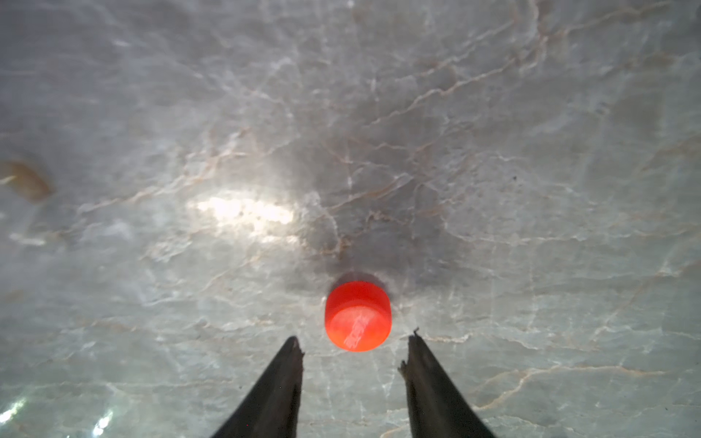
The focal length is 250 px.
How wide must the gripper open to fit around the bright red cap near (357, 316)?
0.028 m
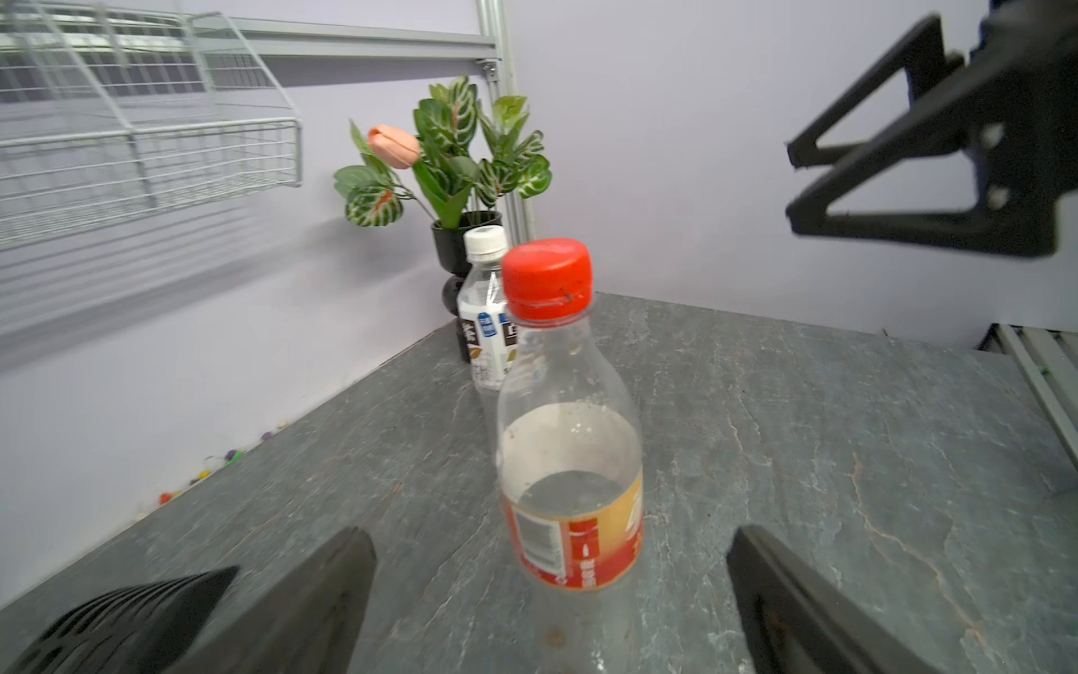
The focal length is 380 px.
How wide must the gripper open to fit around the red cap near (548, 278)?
0.028 m
